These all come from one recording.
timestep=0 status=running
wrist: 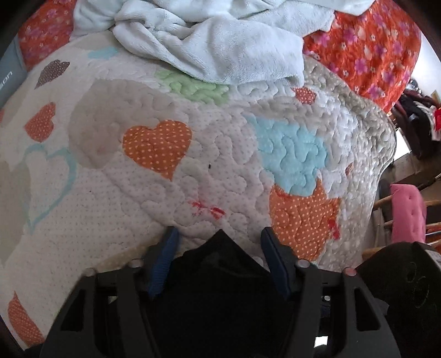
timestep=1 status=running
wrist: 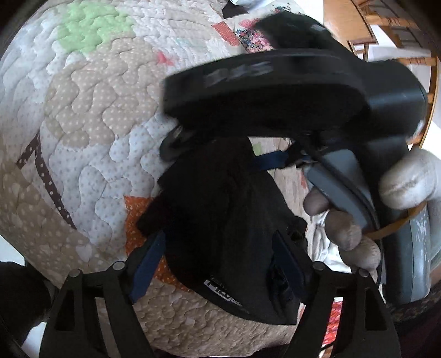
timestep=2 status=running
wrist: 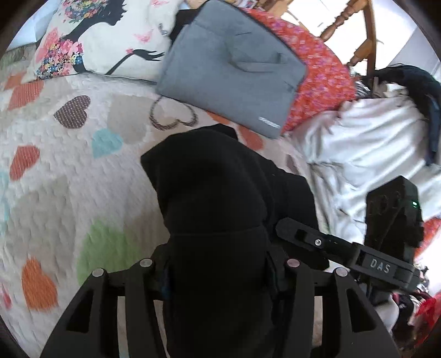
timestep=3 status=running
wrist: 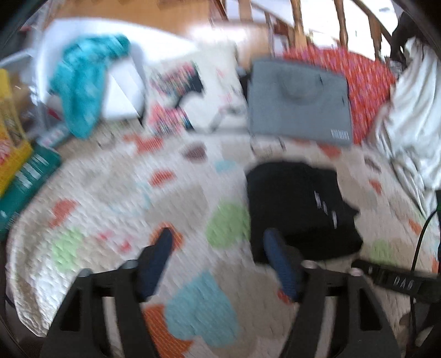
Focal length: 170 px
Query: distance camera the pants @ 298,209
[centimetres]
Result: 19.4 centimeters
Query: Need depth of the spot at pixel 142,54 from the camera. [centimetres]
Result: 59.4 centimeters
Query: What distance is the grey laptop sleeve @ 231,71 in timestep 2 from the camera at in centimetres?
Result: 34.3 centimeters
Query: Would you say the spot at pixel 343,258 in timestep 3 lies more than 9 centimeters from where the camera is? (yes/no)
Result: yes
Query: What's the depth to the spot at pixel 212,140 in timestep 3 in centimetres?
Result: 52.1 centimeters
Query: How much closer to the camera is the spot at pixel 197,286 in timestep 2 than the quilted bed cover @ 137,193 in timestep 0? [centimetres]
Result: 4.4 centimeters
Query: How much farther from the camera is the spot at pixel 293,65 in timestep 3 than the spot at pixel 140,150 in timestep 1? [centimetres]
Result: 31.7 centimeters
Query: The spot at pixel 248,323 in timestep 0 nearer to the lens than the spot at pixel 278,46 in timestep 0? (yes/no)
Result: yes
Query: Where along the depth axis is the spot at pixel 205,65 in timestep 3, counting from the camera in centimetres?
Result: 48.2 centimeters
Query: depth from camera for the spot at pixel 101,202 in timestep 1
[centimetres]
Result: 9.0 centimeters
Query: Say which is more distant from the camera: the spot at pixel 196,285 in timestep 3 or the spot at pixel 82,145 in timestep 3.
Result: the spot at pixel 82,145 in timestep 3
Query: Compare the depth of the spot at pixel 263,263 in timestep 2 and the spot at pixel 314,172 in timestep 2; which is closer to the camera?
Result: the spot at pixel 263,263 in timestep 2
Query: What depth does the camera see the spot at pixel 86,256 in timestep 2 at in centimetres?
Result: 12.9 centimeters
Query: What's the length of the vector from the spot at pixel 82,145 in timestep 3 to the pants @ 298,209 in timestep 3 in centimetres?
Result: 66.7 centimeters
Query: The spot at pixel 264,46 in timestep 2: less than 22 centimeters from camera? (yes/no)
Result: no
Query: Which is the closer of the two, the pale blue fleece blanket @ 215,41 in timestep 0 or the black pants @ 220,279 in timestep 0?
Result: the black pants
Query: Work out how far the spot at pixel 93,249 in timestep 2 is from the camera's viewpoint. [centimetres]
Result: 13.8 centimeters
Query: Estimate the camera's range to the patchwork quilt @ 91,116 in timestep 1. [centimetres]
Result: 8.0 centimeters
